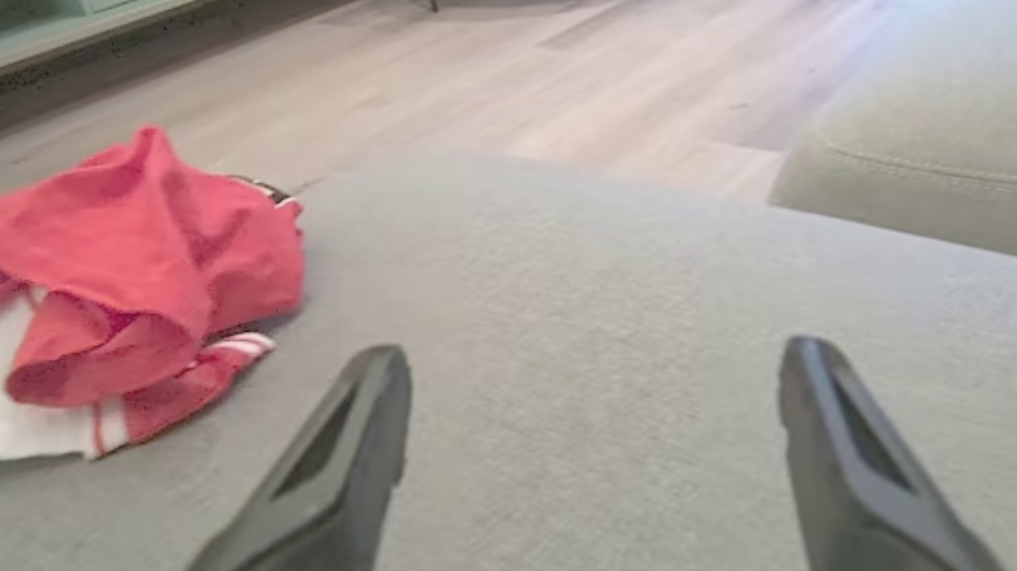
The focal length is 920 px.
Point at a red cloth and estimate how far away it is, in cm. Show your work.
Location: (153, 245)
Endpoints: (5, 383), (231, 179)
Span in pixels = sqrt((231 - 5)**2 + (383 - 179)**2) = 304 px
Real span ~ 13.0 cm
Depth = focal length * real span / span in pixels = 920 * 13.0 / 304 = 39.3 cm
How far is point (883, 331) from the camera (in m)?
0.36
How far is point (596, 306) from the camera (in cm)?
39.7
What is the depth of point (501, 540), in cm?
28.9
